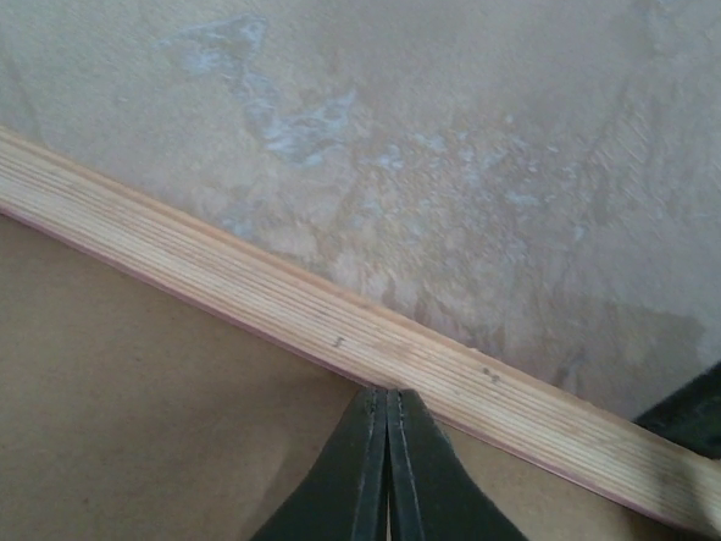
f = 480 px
The along-axis distance from the fingertips to the pale wooden rail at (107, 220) works out to 0.02 m.
The pale wooden rail is positioned to the gripper's left.
